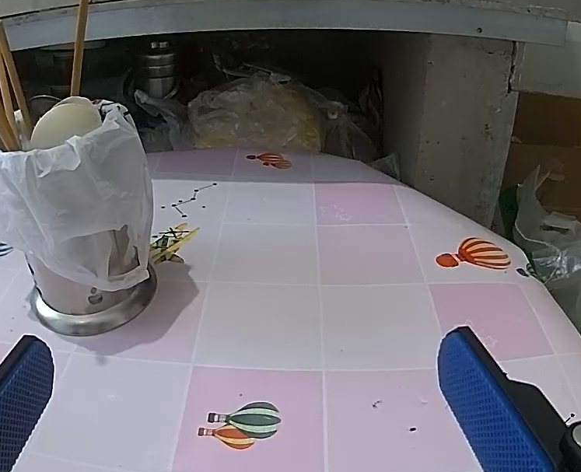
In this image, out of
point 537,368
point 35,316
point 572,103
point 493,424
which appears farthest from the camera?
point 572,103

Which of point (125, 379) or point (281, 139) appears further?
point (281, 139)

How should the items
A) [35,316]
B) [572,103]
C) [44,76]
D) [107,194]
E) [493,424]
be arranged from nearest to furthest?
[493,424] < [107,194] < [35,316] < [44,76] < [572,103]

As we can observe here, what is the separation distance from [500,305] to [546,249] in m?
0.374

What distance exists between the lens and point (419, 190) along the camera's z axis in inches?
24.53

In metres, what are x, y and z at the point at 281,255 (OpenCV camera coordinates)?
(-0.008, 0.019, 0.466)

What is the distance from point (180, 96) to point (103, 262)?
2.068 ft

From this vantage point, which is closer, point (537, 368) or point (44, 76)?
point (537, 368)

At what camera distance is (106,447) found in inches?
11.17

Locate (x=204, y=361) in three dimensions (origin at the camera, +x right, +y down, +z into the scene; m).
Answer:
(-0.065, 0.097, 0.354)

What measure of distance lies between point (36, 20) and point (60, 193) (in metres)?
0.283

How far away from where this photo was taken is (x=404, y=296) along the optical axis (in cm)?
41.9

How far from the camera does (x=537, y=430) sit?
2.91 inches

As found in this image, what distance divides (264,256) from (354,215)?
122 mm

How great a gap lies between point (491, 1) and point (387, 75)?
1.036 ft

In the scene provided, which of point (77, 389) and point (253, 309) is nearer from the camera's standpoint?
point (77, 389)

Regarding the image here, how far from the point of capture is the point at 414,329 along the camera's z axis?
386 millimetres

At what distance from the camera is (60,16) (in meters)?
0.434

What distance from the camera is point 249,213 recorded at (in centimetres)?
52.6

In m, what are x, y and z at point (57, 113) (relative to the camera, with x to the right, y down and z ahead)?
(-0.158, -0.083, 0.291)

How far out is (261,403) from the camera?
0.325 metres

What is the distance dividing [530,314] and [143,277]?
0.341 meters

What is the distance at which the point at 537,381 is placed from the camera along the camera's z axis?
331 mm
